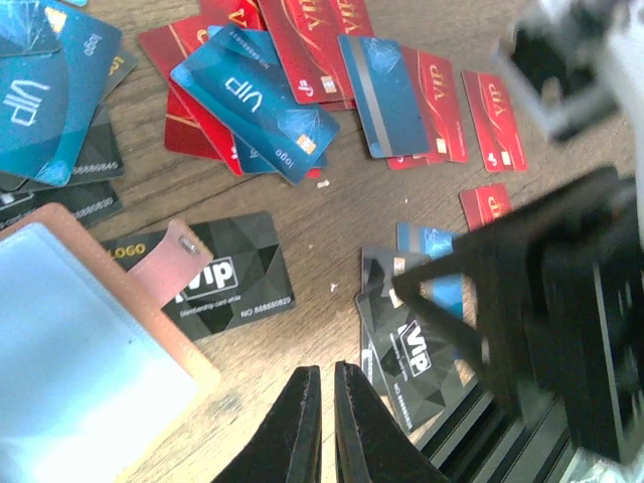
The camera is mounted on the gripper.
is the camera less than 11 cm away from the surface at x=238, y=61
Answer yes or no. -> No
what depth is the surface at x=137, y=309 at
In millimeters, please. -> 165 mm
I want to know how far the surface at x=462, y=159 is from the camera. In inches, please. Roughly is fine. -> 12 in
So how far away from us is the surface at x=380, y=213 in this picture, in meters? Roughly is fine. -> 0.25 m
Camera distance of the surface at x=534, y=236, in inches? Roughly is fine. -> 4 in
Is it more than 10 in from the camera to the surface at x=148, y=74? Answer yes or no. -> No
